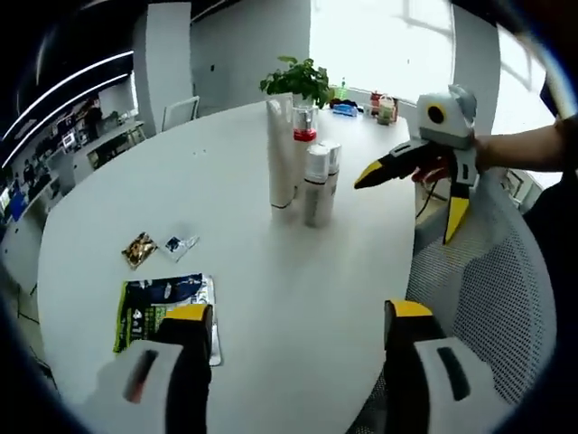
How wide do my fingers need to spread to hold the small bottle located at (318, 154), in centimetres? 2.9 cm wide.
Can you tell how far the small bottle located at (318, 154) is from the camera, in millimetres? 220 mm from the camera.
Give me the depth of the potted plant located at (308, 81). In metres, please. I'd estimate 0.760 m.
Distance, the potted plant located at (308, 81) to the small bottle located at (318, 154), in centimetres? My estimate is 79.4 cm.
